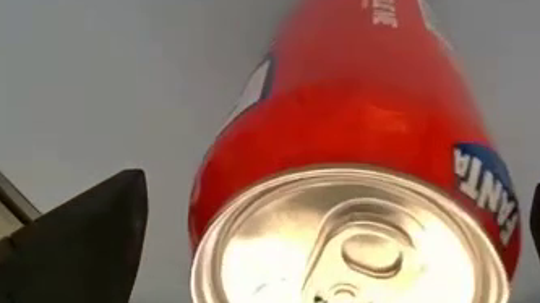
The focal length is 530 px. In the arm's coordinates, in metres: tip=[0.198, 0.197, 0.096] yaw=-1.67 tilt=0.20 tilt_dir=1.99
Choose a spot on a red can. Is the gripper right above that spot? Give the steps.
Red can: pixel (354, 217)
Where the gripper would land: (345, 207)
Offset right in the picture ≈ 0.002 m
Offset up in the picture ≈ 0.008 m
Picture right, in the arm's axes = (cos(yaw), sin(yaw)) = (cos(-1.67), sin(-1.67)) = (-0.099, -0.995)
Picture up, in the arm's axes = (-sin(yaw), cos(yaw)) = (0.995, -0.099)
Move = offset right · picture right + offset up · picture up = 0.002 · (-0.099, -0.995) + 0.008 · (0.995, -0.099) = (0.008, -0.003) m
Target = tip + move = (0.198, 0.197) + (0.008, -0.003) = (0.206, 0.194) m
Length of the move = √(0.008² + (-0.003)²) = 0.009 m
Lined up (within 0.02 m)? 0.009 < 0.02, so yes
